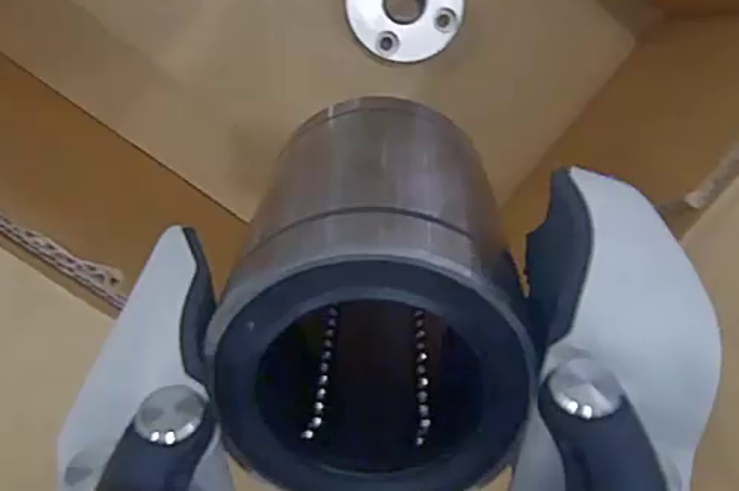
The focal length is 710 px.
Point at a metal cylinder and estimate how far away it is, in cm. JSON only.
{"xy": [370, 342], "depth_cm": 12.2}
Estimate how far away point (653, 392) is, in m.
0.089
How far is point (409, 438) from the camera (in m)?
0.109
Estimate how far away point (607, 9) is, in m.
0.362
